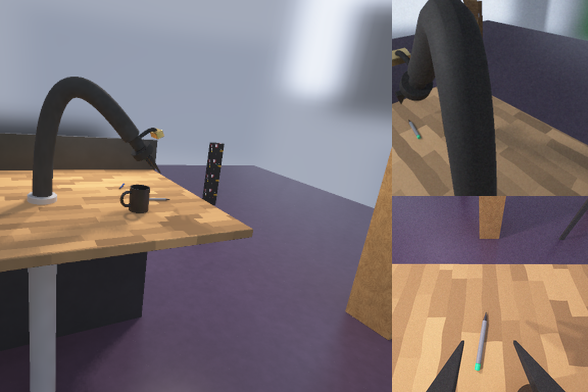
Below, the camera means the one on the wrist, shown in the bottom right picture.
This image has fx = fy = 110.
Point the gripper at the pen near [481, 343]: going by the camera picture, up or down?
Go down.
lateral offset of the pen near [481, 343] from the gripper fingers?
Roughly 0.7 centimetres to the left.
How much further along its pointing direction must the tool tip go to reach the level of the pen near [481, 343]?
7.8 centimetres.
